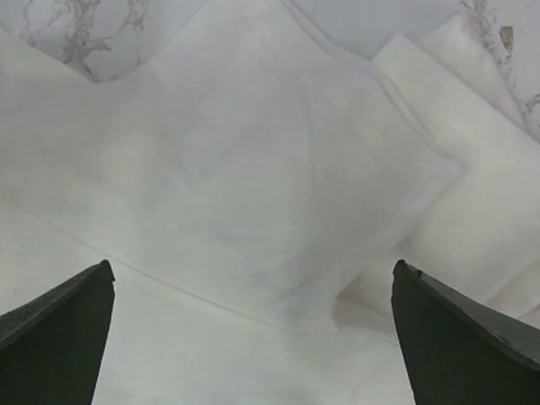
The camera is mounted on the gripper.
the white cloth at (232, 173) offset from the jaw tips along pointing direction (metres) = 0.119
the white cloth at (232, 173) sideways correction (metres) = 0.012 left
